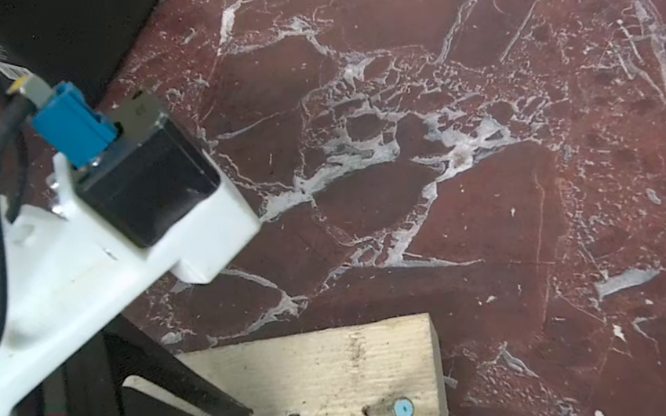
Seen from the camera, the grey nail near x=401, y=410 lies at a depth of 0.226 metres.
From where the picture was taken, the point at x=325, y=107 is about 0.368 metres away.
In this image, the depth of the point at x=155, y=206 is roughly 0.155 metres.
